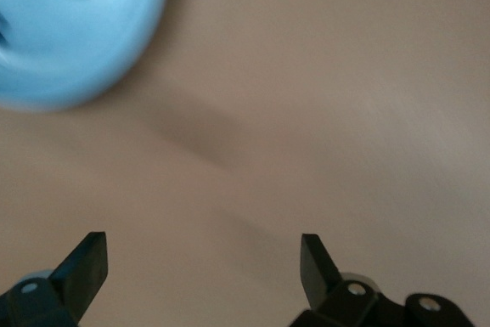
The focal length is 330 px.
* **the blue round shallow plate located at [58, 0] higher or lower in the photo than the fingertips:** higher
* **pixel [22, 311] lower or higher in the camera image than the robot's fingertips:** lower
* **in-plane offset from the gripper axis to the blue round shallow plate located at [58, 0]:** 10 cm left, then 14 cm up
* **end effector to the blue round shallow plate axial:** 7 cm
